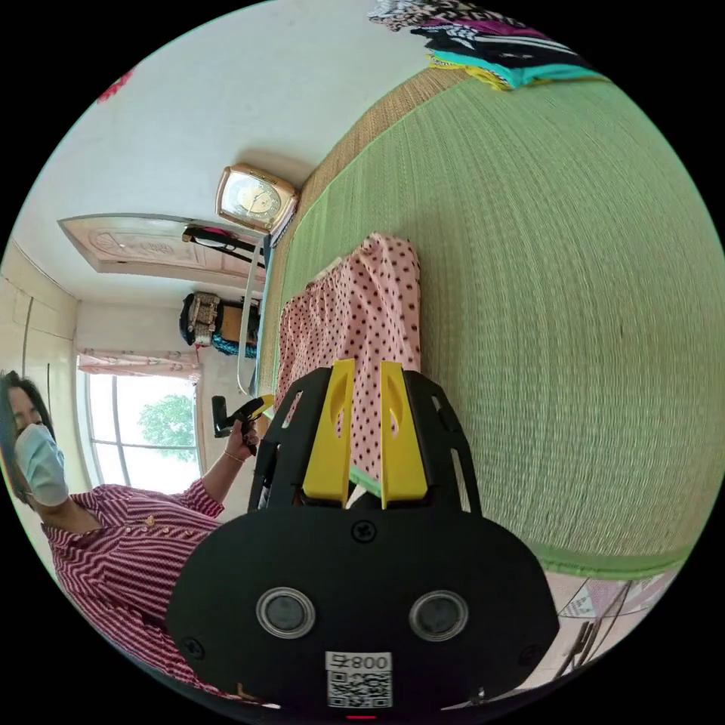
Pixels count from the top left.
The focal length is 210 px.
What's the camera's distance to the surface at (x=344, y=248)? Tell me briefly.
Answer:
Estimated at 41.5 centimeters.
Does the camera see the surface at (x=464, y=277) from a shorter distance than the surface at (x=177, y=295)? (yes/no)
Answer:
Yes
What's the camera depth reading for the surface at (x=534, y=309)? Tell me briefly.
Answer:
Roughly 14.9 centimeters from the viewpoint.
How far is the surface at (x=351, y=240) located from the surface at (x=177, y=295)? Tell me briefly.
Answer:
I'd say 266.9 centimeters.
the depth at the surface at (x=522, y=340)? Tell me briefly.
Answer:
It's about 15.8 centimeters away.
